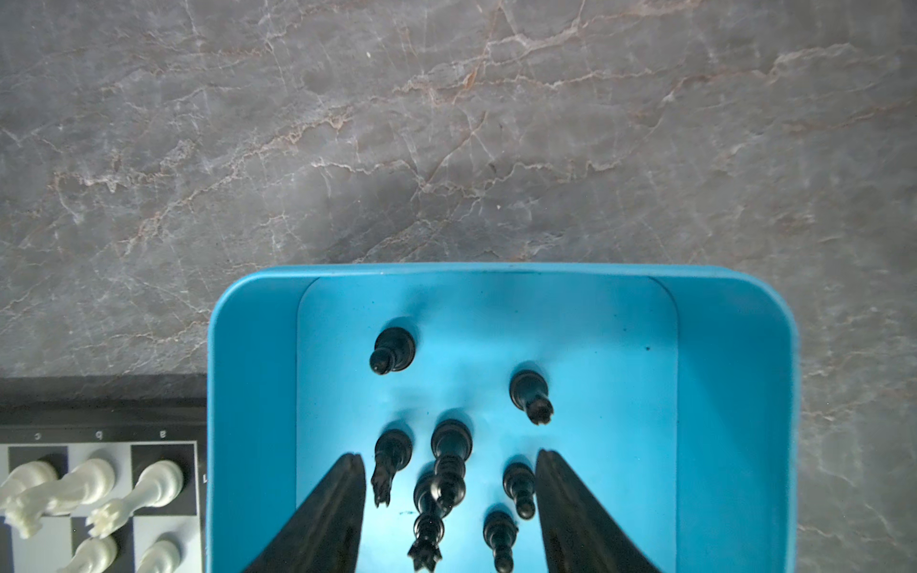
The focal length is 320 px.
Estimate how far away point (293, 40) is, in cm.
16.2
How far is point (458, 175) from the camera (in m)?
0.157
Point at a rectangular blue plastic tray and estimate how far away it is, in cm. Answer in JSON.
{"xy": [660, 349], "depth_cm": 14.9}
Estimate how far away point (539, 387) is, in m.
0.143
